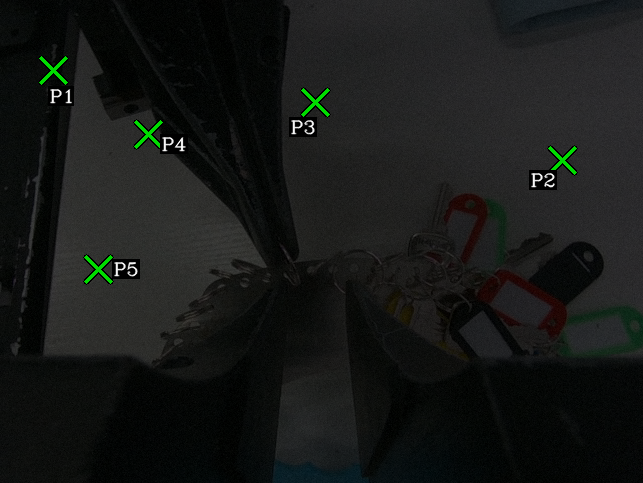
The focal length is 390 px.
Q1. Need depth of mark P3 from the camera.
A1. I'd say 25.0 centimeters.

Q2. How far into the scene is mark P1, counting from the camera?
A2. About 27.9 centimeters.

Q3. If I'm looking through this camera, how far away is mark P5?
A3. Depth: 24.0 centimeters.

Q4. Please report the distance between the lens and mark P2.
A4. Its depth is about 22.4 centimeters.

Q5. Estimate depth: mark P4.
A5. Roughly 25.9 centimeters.

